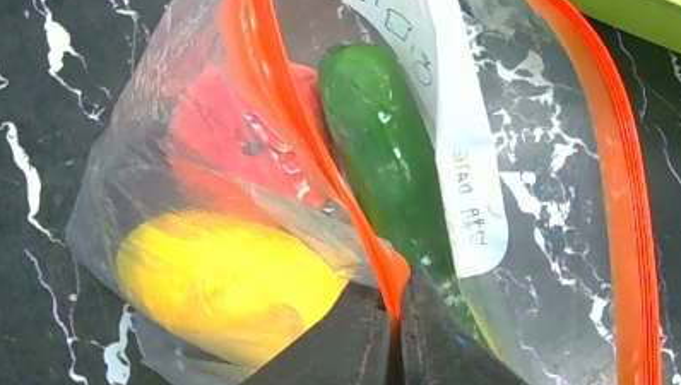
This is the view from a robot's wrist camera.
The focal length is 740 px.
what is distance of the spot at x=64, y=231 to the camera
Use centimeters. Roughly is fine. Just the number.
36
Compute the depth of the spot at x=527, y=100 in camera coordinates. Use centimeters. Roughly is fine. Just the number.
40
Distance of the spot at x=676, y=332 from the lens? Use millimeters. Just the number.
380
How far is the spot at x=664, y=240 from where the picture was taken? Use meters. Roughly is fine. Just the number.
0.39
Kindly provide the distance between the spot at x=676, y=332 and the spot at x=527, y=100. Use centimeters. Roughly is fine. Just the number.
15
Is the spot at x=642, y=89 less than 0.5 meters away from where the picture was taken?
Yes.
